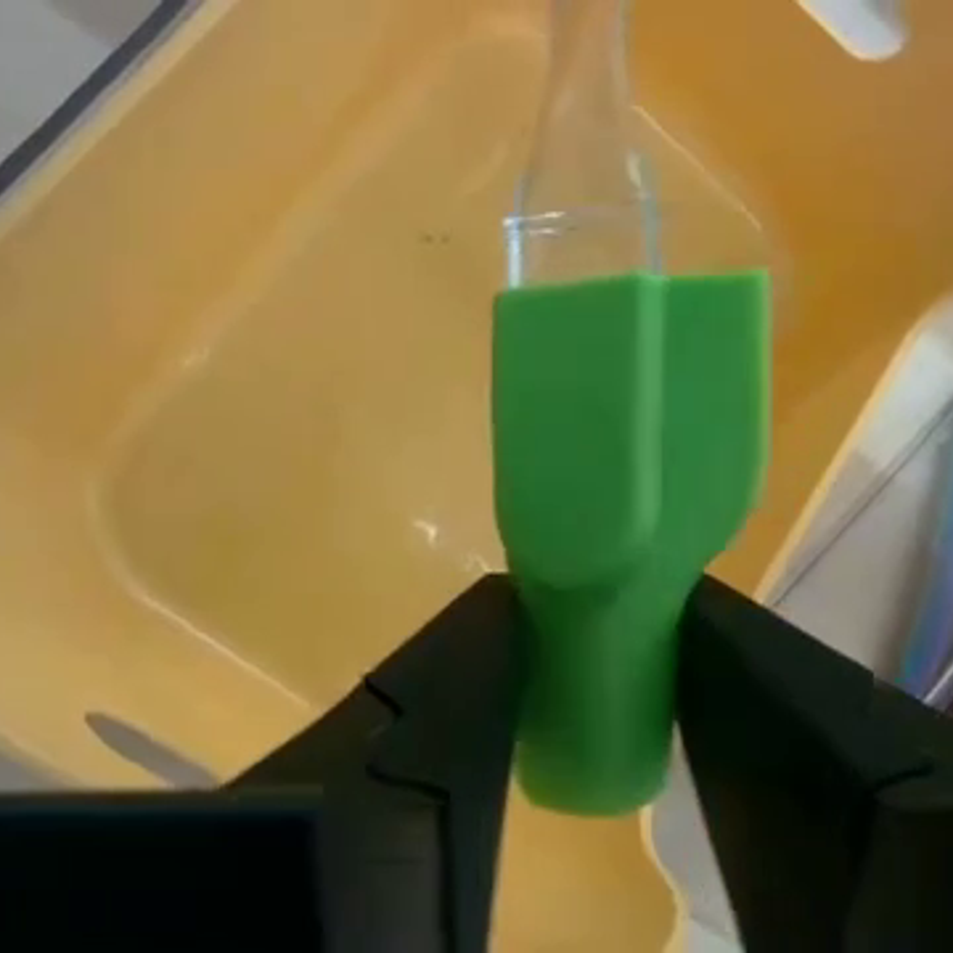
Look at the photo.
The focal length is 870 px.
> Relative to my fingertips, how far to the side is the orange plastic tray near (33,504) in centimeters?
left by 10.6
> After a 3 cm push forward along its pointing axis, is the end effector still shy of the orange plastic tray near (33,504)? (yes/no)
Yes.
